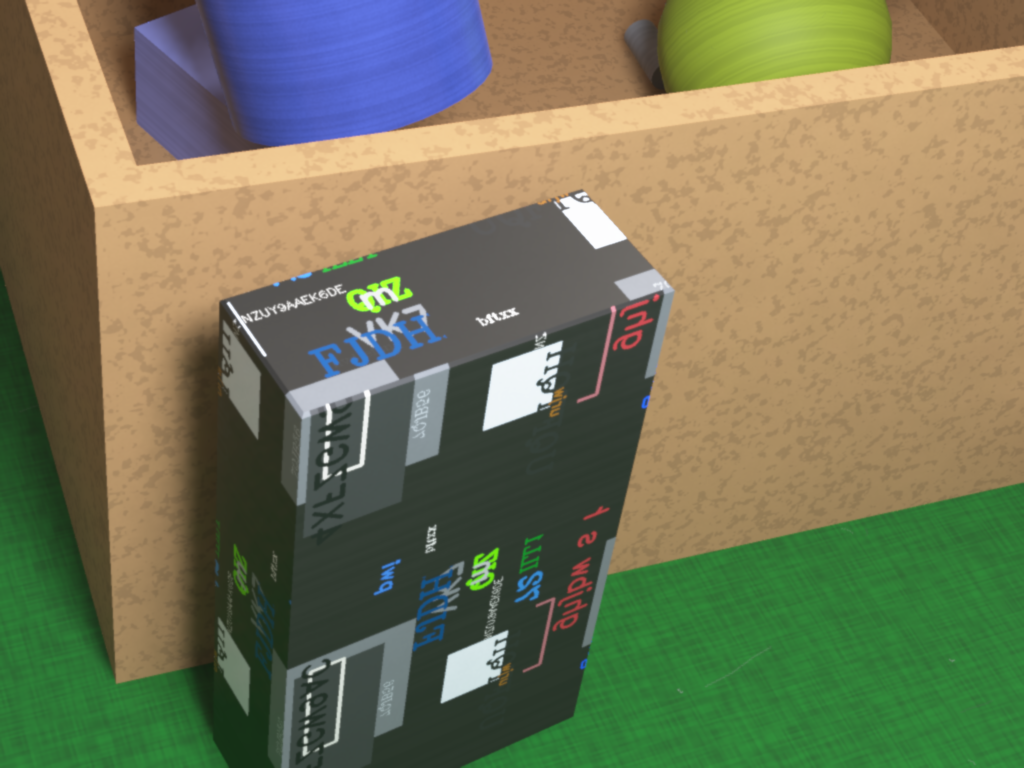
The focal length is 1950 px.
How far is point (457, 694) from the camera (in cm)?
49.6
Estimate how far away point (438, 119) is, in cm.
71.9
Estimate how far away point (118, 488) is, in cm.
47.6
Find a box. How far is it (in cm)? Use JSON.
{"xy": [426, 488], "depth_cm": 42.7}
